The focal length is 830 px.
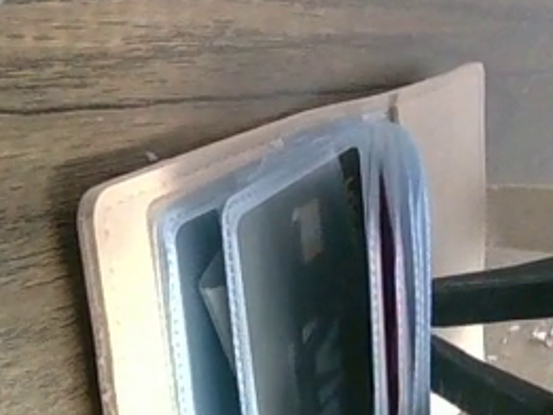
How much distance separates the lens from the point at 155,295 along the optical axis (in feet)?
0.463

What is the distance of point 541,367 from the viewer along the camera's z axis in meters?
0.364

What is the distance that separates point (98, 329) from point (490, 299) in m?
0.101

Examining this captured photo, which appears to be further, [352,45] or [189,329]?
[352,45]

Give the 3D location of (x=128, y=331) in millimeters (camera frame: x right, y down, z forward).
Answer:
(-25, 20, 136)

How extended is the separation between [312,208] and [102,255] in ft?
0.152

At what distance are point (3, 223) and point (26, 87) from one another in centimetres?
2.0

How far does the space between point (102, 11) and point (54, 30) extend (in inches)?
0.44

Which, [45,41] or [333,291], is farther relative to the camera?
[333,291]

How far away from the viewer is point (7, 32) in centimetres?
11.5

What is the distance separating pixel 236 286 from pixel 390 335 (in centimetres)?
3.8

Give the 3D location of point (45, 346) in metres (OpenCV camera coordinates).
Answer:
(-0.036, 0.021, 0.126)

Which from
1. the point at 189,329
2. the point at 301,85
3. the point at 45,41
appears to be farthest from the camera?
the point at 301,85

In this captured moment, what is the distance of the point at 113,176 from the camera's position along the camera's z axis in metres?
0.136

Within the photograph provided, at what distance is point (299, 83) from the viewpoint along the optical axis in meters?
0.182

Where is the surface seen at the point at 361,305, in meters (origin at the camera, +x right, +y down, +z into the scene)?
(0.018, 0.021, 0.177)

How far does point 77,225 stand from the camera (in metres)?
0.130

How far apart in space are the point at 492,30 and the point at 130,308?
192mm

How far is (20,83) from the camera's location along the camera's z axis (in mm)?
118

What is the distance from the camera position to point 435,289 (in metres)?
0.195

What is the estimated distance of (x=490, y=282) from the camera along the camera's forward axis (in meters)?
0.195

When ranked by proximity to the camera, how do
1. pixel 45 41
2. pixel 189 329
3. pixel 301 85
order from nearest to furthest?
pixel 45 41 → pixel 189 329 → pixel 301 85
